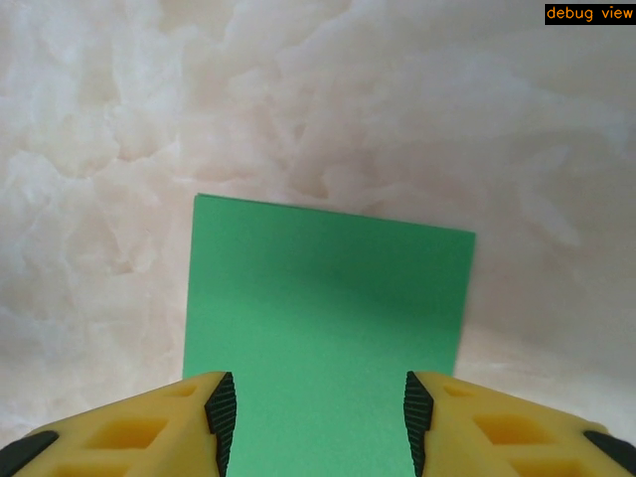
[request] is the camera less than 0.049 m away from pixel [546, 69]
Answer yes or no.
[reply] No.
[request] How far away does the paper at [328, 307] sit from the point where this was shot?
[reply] 0.127 m.
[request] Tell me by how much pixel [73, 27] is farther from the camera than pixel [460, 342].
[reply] 0.041 m.
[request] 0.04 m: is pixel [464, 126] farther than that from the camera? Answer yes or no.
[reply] Yes.
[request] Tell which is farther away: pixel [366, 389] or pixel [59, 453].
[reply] Pixel [366, 389].
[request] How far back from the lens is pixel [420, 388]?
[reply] 0.082 m.
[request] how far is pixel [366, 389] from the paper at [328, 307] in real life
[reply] 0.029 m.
